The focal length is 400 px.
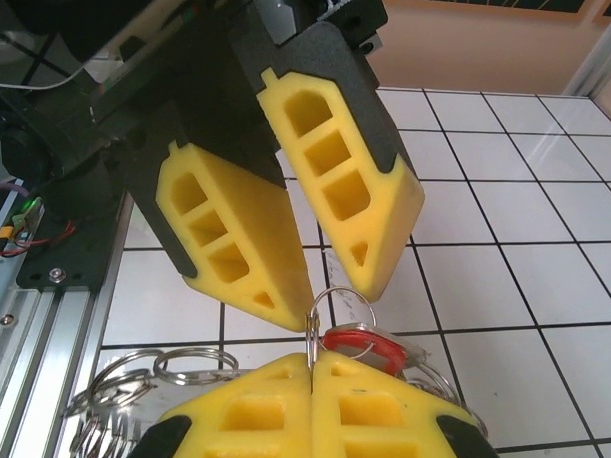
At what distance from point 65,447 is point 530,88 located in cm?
82.8

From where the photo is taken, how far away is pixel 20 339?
0.319 meters

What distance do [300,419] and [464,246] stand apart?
0.411m

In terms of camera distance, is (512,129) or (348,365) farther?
(512,129)

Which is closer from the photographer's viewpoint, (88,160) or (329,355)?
(329,355)

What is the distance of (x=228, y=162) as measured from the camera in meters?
0.124

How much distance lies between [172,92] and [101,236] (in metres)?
0.310

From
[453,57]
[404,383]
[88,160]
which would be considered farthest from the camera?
[453,57]

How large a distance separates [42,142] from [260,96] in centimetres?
26.7

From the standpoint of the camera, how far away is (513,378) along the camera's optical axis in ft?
1.132

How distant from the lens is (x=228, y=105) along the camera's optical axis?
132mm

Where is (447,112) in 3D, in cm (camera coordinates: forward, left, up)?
(59.6, -21.5, 17.6)

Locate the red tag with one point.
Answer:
[365, 344]

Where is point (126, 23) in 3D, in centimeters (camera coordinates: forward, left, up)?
(10.1, 4.6, 5.3)

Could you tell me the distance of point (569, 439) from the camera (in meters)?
0.318

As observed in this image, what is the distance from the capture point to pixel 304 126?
0.105 metres

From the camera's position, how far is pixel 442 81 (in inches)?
26.65

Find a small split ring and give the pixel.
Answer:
(310, 315)

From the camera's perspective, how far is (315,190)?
0.100 metres
